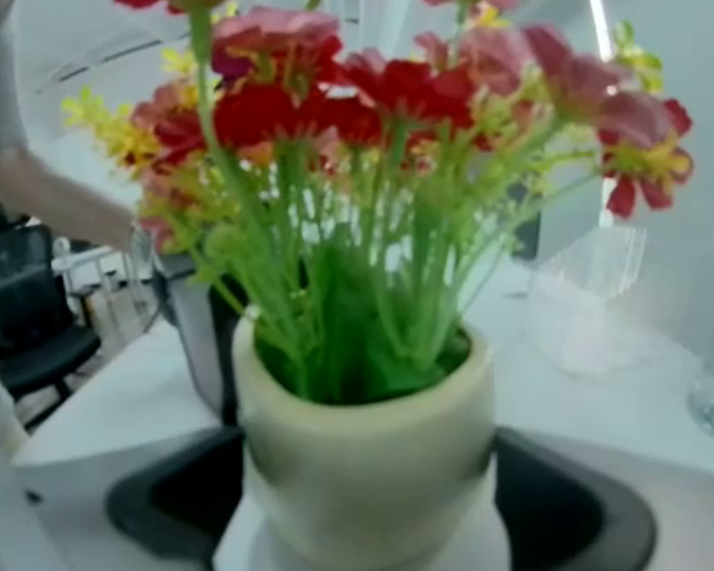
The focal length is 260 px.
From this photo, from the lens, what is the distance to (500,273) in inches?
16.11

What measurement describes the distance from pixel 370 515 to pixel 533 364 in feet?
0.609

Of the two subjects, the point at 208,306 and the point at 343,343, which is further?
the point at 208,306

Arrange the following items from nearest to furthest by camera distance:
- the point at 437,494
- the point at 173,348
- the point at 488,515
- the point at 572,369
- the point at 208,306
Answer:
the point at 437,494 → the point at 488,515 → the point at 208,306 → the point at 572,369 → the point at 173,348

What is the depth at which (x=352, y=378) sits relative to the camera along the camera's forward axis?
2.84 inches

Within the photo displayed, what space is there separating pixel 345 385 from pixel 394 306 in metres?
0.027

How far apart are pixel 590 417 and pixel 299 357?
18.0 cm

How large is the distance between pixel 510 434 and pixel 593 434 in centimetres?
11.0

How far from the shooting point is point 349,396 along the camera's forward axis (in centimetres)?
7.3

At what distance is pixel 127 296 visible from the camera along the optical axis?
2885 mm

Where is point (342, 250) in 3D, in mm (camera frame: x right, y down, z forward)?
(-4, -9, 68)

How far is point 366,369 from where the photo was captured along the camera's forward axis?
71mm

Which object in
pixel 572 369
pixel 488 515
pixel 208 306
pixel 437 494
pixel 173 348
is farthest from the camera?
pixel 173 348

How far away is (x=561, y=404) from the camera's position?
136 mm

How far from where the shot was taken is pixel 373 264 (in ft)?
0.225

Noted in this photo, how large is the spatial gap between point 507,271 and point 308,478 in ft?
1.493

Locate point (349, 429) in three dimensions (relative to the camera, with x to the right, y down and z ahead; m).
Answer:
(-0.002, 0.030, 0.051)

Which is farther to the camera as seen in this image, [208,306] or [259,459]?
[208,306]

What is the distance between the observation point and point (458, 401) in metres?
0.058

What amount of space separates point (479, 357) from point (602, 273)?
279mm

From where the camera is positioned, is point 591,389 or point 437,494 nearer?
point 437,494

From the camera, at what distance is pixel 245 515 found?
87 mm

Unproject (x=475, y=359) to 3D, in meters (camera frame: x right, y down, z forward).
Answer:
(0.033, 0.020, 0.069)
